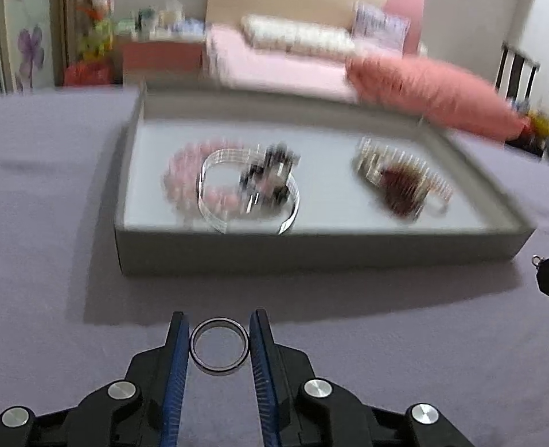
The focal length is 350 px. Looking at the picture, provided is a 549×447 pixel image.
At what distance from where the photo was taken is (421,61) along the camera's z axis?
1317 millimetres

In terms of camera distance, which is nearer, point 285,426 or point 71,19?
point 285,426

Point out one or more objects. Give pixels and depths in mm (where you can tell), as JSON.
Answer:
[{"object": "silver ring", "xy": [219, 369]}, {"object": "shallow grey tray", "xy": [307, 254], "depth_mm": 191}, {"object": "silver bangle", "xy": [289, 216]}, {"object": "pink bead bracelet", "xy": [183, 182]}, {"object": "salmon pillow", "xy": [427, 99], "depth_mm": 1151}]

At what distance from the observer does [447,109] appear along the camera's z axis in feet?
3.858

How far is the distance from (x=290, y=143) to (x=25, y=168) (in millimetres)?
229

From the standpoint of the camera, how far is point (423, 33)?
2.182 meters

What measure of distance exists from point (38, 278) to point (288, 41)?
1.780 metres

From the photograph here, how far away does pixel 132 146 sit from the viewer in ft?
0.740

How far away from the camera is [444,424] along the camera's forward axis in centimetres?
6.4

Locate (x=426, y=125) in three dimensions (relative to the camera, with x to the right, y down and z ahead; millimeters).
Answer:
(186, -116, 389)

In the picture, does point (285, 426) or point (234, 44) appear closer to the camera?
point (285, 426)

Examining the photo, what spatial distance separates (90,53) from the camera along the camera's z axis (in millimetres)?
1642

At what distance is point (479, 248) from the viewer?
9.36 inches

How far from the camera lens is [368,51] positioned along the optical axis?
181.0 centimetres

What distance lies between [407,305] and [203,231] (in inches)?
5.15

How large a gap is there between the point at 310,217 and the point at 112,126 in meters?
0.196

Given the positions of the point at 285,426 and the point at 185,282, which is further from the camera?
the point at 185,282

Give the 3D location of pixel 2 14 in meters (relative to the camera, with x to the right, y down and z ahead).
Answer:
(-1.005, -0.838, 0.884)
